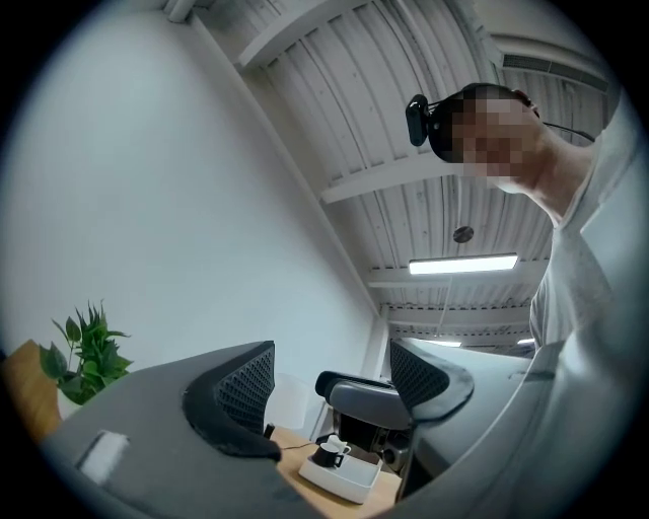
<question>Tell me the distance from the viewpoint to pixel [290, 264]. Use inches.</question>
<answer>55.0</answer>
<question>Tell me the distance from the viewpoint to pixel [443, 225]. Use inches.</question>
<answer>58.8</answer>
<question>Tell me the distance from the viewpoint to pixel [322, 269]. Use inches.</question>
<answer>69.2</answer>
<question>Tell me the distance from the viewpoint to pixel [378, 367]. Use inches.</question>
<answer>92.4</answer>
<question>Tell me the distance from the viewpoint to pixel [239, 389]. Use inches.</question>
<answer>2.4</answer>
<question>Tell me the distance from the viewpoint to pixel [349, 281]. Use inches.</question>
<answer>86.9</answer>
